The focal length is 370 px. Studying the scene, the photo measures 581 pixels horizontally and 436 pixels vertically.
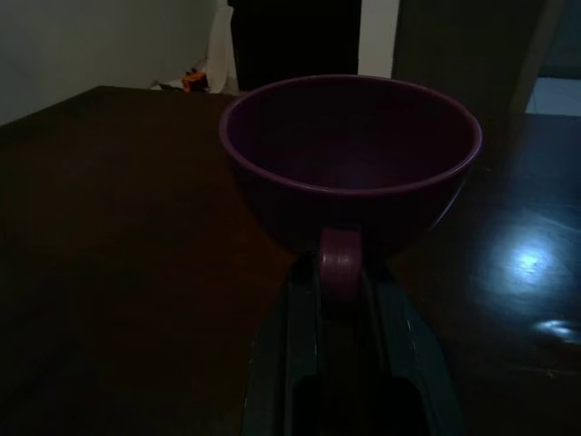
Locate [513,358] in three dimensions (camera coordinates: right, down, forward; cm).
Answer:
(12.6, 8.2, 20.7)

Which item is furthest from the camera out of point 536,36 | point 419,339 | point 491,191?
point 536,36

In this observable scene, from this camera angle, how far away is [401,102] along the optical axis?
0.161 m

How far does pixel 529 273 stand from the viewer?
25.6 cm

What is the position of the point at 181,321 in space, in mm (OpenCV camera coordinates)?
(-70, 70, 239)

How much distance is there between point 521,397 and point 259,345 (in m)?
0.184

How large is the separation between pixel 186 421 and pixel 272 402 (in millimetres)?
150

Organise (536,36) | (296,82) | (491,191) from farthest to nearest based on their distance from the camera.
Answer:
(536,36)
(491,191)
(296,82)

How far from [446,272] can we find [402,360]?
21.5 cm

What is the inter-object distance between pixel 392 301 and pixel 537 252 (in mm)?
248

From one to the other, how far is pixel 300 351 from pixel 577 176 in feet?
1.330

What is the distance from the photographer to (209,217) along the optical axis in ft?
1.097

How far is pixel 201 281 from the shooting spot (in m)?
0.270

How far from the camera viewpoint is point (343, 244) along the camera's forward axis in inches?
3.81

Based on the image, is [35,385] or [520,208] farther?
[520,208]

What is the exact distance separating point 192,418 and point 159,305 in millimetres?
87

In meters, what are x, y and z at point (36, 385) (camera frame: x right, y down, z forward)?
(-0.144, 0.098, 0.211)

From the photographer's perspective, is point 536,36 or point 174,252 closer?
point 174,252

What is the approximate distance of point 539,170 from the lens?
0.377 m

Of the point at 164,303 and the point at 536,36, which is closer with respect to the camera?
the point at 164,303

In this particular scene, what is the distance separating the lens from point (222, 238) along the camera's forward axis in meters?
0.308

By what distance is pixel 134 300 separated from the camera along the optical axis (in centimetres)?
25.9

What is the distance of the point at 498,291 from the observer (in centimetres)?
24.7
